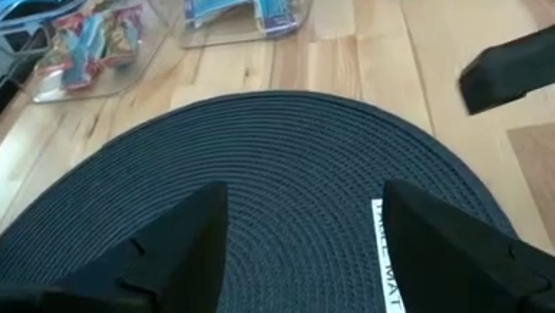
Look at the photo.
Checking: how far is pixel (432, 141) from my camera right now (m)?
It's about 0.305 m away.
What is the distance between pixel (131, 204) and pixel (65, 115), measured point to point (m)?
Roughly 0.181 m in a straight line.
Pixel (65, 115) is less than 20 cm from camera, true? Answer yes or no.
No.
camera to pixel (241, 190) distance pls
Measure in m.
The depth is 0.324 m.
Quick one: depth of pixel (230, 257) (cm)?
Close to 28.9 cm.
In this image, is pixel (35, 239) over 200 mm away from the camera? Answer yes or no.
Yes.
